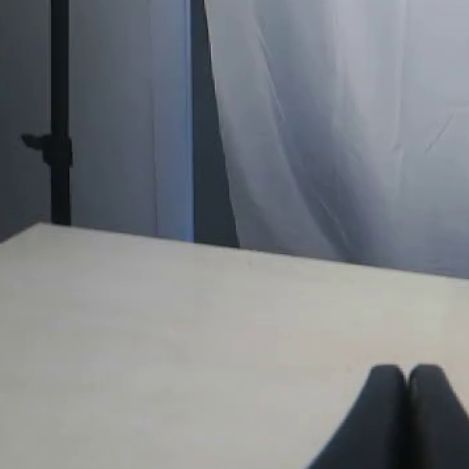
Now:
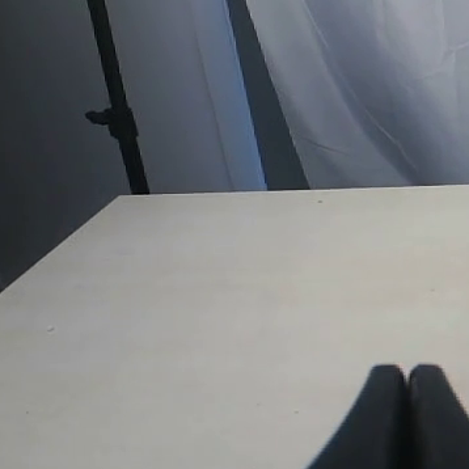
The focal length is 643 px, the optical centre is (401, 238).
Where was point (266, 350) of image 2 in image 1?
[174, 413]
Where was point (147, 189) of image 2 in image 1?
[69, 221]
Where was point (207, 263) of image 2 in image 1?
[125, 312]
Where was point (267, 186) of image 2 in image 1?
[195, 238]
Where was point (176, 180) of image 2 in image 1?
[100, 216]
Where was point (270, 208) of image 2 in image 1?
[199, 265]
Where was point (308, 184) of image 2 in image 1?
[238, 242]
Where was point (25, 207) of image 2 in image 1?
out of view
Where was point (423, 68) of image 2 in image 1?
[373, 154]
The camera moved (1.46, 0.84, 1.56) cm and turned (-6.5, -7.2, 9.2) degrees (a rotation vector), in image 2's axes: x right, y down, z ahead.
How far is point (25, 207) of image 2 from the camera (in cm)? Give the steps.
Same point in image 1: out of view, so can't triangulate
Depth by eye ≈ 108.5 cm
